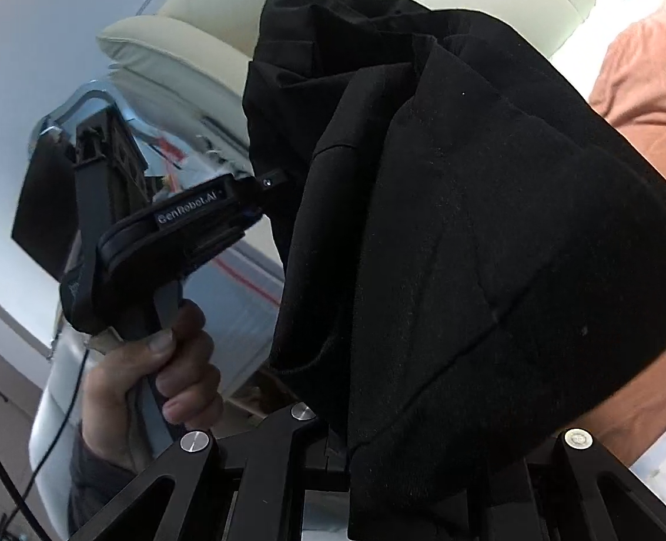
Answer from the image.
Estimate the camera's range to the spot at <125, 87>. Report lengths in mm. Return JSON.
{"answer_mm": 527}
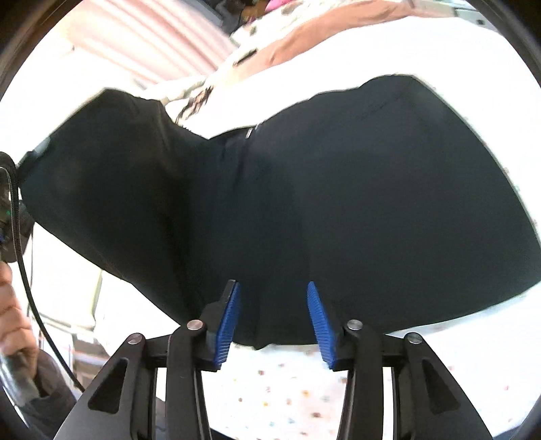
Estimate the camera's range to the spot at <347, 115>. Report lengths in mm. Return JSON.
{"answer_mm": 221}
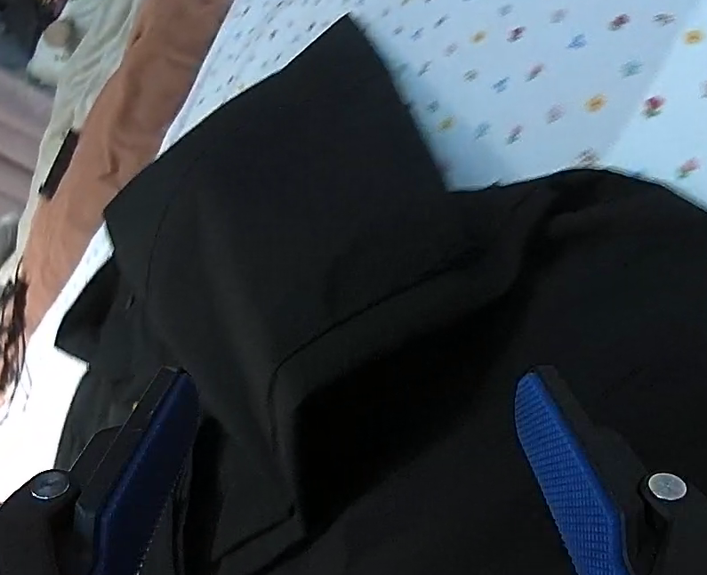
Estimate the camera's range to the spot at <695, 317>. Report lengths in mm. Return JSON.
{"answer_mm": 126}
